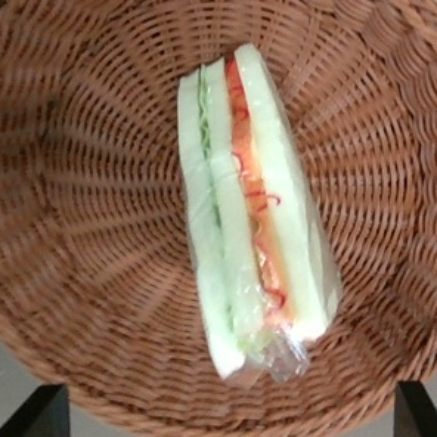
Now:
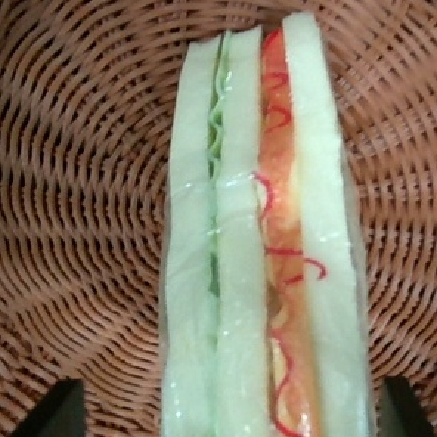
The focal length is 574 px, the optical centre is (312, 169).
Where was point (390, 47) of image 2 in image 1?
[313, 53]
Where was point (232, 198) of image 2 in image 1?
[220, 168]
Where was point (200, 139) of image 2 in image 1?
[195, 138]
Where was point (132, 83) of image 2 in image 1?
[148, 111]
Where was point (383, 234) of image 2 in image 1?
[335, 180]
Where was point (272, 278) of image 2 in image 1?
[250, 210]
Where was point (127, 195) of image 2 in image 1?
[160, 187]
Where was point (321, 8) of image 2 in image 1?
[261, 36]
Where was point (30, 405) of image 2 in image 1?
[123, 344]
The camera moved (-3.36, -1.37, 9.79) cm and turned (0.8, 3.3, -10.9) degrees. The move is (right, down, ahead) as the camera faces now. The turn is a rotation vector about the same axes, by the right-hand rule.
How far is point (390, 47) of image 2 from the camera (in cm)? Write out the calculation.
Same point in image 1: (313, 53)
Lens distortion: small
Corrected for the turn = (313, 53) rotated by (-0.8, -3.3, 10.9) degrees = (301, 60)
Shift in x = 301 - 390 = -89 px
Pixels from centre = 301 - 312 = -11 px
Depth = (focal length * move right - pixels from centre * move ahead) / shift = (574 * (-3.36) - (-11) * 9.79) / (-89) = (-1928.64 - (-107.69)) / (-89) = -1820.95 / (-89) = 20.5 cm
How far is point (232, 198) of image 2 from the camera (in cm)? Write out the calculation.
Same point in image 1: (220, 168)
Lens distortion: small
Corrected for the turn = (220, 168) rotated by (-0.8, -3.3, 10.9) degrees = (187, 155)
Shift in x = 187 - 232 = -45 px
Pixels from centre = 187 - 312 = -125 px
Depth = (focal length * move right - pixels from centre * move ahead) / shift = (574 * (-3.36) - (-125) * 9.79) / (-45) = (-1928.64 - (-1223.75)) / (-45) = -704.89 / (-45) = 15.7 cm
